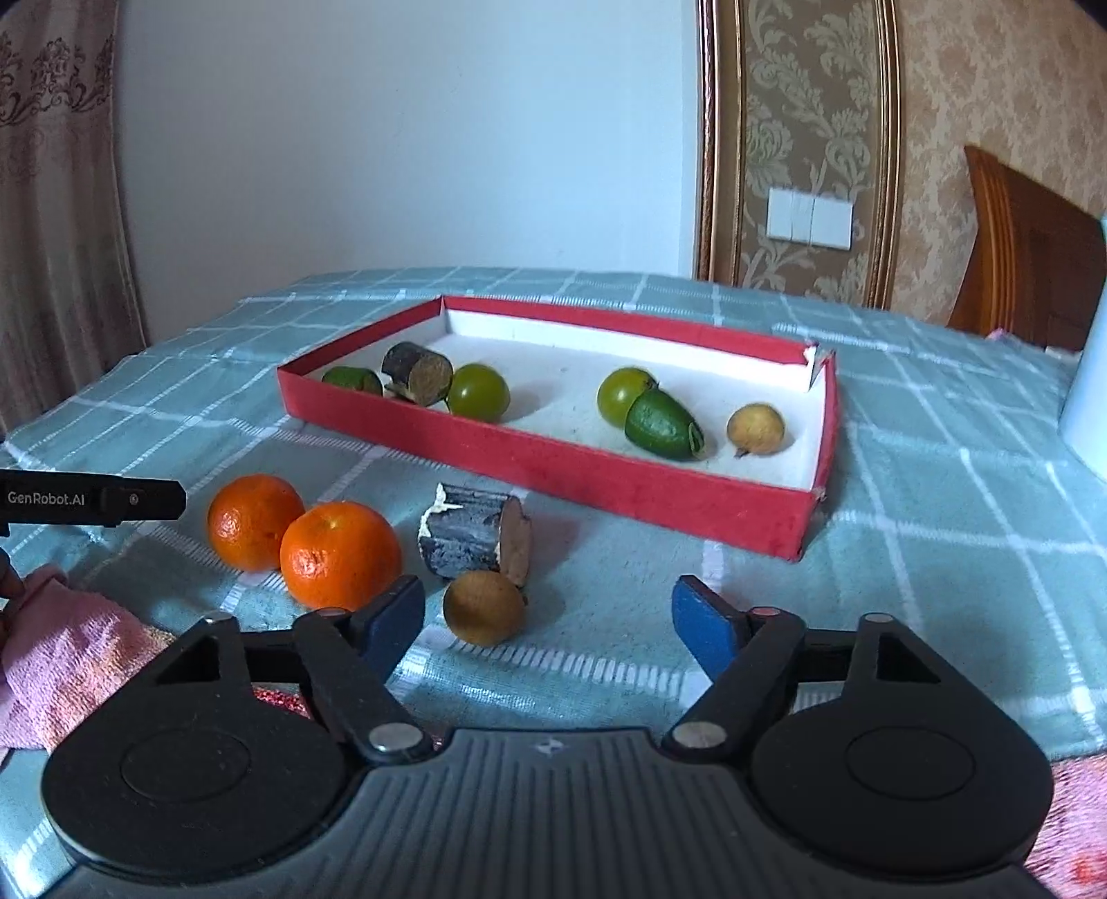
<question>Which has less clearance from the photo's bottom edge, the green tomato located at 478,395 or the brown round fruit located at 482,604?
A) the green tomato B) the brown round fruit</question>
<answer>B</answer>
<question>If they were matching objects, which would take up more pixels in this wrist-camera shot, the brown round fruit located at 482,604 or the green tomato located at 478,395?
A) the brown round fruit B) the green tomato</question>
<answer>A</answer>
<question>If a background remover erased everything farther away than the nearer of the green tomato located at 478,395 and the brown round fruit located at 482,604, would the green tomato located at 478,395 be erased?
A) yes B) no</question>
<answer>A</answer>
